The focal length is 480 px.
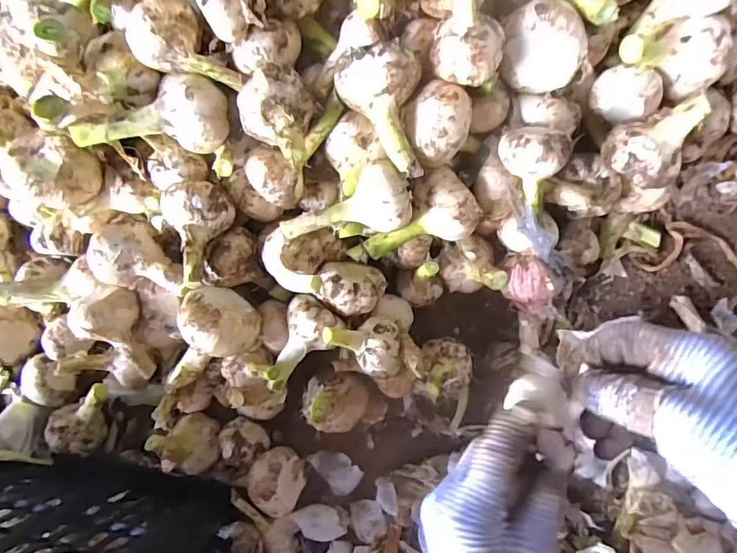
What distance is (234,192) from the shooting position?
41.0 centimetres

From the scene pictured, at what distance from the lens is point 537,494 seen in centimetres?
26.1

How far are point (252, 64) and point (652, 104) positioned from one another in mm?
310

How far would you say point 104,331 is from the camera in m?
0.399

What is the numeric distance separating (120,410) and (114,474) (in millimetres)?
62

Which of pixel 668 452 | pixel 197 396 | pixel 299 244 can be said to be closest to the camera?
pixel 668 452

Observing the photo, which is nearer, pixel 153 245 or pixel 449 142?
pixel 449 142

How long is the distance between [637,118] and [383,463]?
371 mm

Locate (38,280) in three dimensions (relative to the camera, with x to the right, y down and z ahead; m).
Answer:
(-0.319, 0.004, 0.465)

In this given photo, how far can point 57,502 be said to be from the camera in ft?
1.326

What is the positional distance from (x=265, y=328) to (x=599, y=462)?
0.321 meters

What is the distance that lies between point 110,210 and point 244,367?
0.201 metres

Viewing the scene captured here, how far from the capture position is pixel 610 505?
419 mm

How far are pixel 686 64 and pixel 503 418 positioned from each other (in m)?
0.307

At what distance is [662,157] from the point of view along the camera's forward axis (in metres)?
0.354

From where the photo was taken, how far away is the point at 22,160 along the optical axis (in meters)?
0.387

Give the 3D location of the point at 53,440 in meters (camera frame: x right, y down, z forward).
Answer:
(-0.300, 0.157, 0.454)

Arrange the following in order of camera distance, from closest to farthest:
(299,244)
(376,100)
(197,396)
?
(376,100)
(299,244)
(197,396)

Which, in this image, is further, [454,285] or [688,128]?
[454,285]

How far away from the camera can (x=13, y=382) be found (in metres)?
0.490

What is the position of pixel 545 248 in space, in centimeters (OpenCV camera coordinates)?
(14.1, -2.2, 37.7)

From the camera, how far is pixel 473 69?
0.332 m
